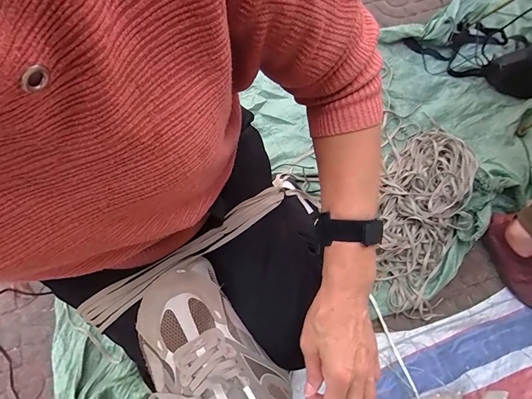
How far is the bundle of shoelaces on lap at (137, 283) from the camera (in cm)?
43.7
